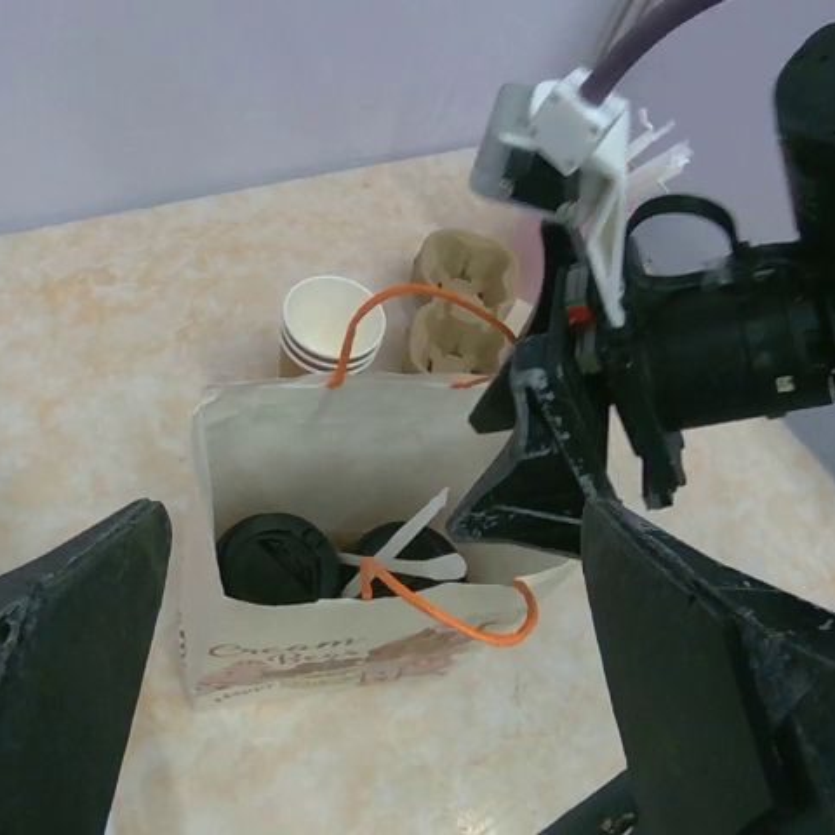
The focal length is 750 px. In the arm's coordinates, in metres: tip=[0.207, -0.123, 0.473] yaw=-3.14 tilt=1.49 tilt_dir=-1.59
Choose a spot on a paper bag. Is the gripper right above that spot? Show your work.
Paper bag: pixel (341, 456)
Going straight down, the gripper lands at: (223, 821)
Gap right in the picture ≈ 0.042 m
Gap up in the picture ≈ 0.193 m
Picture right, in the arm's axes = (cos(yaw), sin(yaw)) = (cos(-3.14), sin(-3.14)) = (-1.000, -0.002)
Picture up, in the arm's axes = (-sin(yaw), cos(yaw)) = (0.002, -1.000)
Move = gap right × picture right + gap up × picture up = 0.042 × (-1.000, -0.002) + 0.193 × (0.002, -1.000) = (-0.042, -0.193) m
New position = tip + move = (0.207, -0.123) + (-0.042, -0.193) = (0.165, -0.316) m
Length of the move = √((-0.042)² + (-0.193)²) = 0.198 m
Lined up (within 0.02 m)? 0.198 ≥ 0.02, so no
